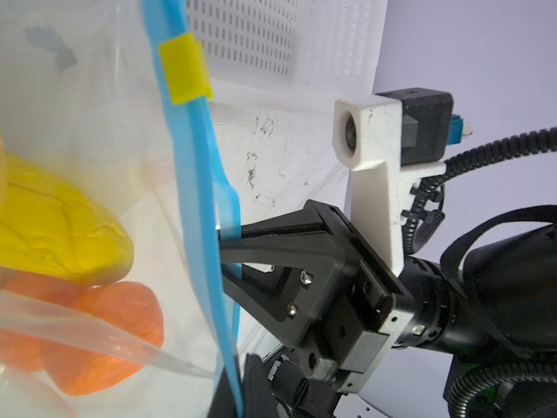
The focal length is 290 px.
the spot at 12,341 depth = 163 mm
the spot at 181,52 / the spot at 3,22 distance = 190 mm
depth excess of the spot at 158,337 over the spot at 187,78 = 104 mm
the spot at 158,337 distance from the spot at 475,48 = 694 mm
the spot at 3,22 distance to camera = 164 mm
